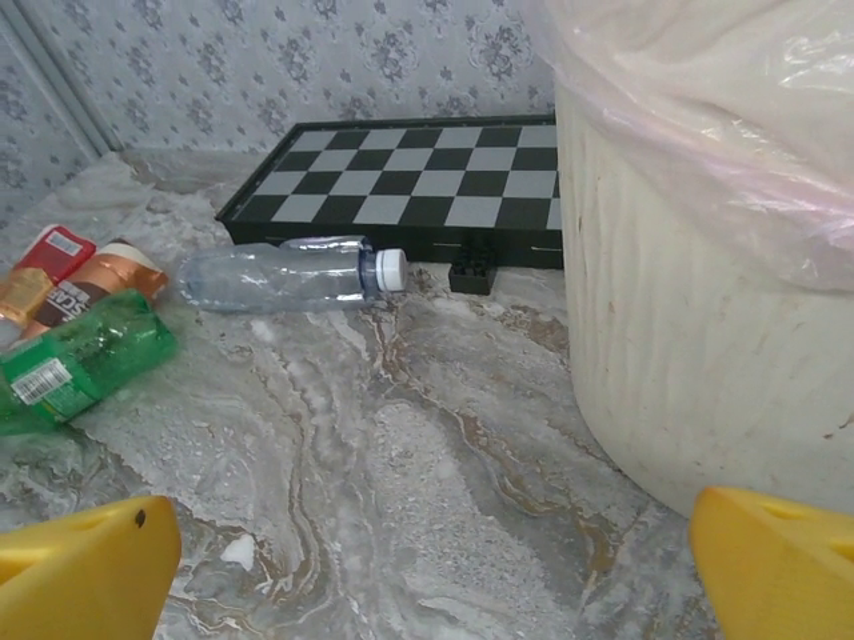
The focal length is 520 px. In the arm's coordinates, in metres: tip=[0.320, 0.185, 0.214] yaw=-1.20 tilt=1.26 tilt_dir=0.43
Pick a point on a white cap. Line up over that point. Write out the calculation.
White cap: pixel (392, 267)
Where the gripper would land: below the image
Error right in the image ≈ -0.051 m
Error up in the image ≈ 0.268 m
Image right, in the arm's axes = (cos(yaw), sin(yaw)) = (cos(-1.20), sin(-1.20)) = (0.362, -0.932)
Image up, in the arm's axes = (-sin(yaw), cos(yaw)) = (0.932, 0.362)
Move = error right * image right + error up * image up = -0.051 * (0.362, -0.932) + 0.268 * (0.932, 0.362) = (0.231, 0.145) m
New position = tip + move = (0.320, 0.185) + (0.231, 0.145) = (0.551, 0.330) m
Distance to move = sqrt(0.231^2 + 0.145^2) = 0.273 m
Lined up before the move (within 0.02 m)? 0.273 >= 0.02, so no
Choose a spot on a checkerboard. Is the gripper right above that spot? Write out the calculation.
Checkerboard: pixel (424, 187)
Where the gripper would land: below the image
Error right in the image ≈ -0.026 m
Error up in the image ≈ 0.366 m
Image right, in the arm's axes = (cos(yaw), sin(yaw)) = (cos(-1.20), sin(-1.20)) = (0.362, -0.932)
Image up, in the arm's axes = (-sin(yaw), cos(yaw)) = (0.932, 0.362)
Move = error right * image right + error up * image up = -0.026 * (0.362, -0.932) + 0.366 * (0.932, 0.362) = (0.332, 0.157) m
New position = tip + move = (0.320, 0.185) + (0.332, 0.157) = (0.652, 0.342) m
Distance to move = sqrt(0.332^2 + 0.157^2) = 0.367 m
Lined up (within 0.02 m)? 0.367 >= 0.02, so no
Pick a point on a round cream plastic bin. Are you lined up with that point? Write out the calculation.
Round cream plastic bin: pixel (713, 367)
Where the gripper would land: below the image
Error right in the image ≈ 0.088 m
Error up in the image ≈ 0.075 m
Image right, in the arm's axes = (cos(yaw), sin(yaw)) = (cos(-1.20), sin(-1.20)) = (0.362, -0.932)
Image up, in the arm's axes = (-sin(yaw), cos(yaw)) = (0.932, 0.362)
Move = error right * image right + error up * image up = 0.088 * (0.362, -0.932) + 0.075 * (0.932, 0.362) = (0.102, -0.055) m
New position = tip + move = (0.320, 0.185) + (0.102, -0.055) = (0.422, 0.130) m
Distance to move = sqrt(0.102^2 + (-0.055)^2) = 0.116 m
Lined up (within 0.02 m)? 0.116 >= 0.02, so no
